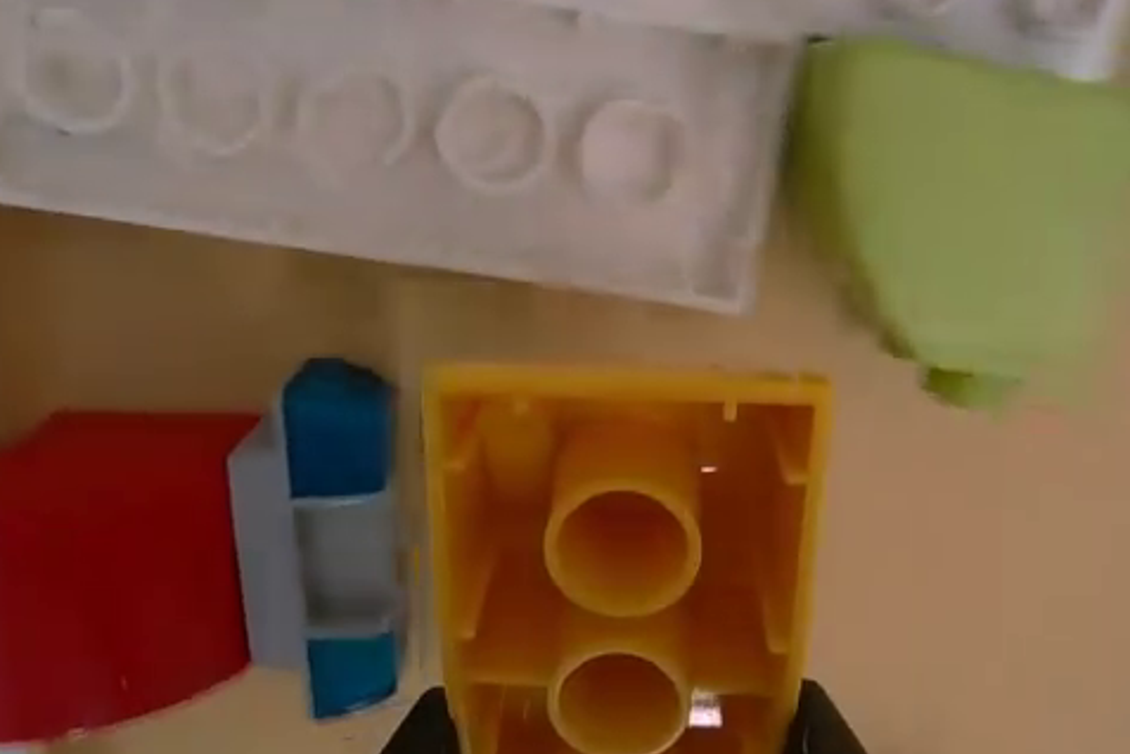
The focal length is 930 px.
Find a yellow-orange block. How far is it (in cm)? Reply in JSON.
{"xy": [619, 646], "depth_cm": 8.2}
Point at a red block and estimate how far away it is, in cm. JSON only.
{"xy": [86, 574], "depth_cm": 11.2}
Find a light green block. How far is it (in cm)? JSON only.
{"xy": [986, 193], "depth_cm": 8.9}
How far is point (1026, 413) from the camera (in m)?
0.132
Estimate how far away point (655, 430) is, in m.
0.082
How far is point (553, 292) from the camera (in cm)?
12.6
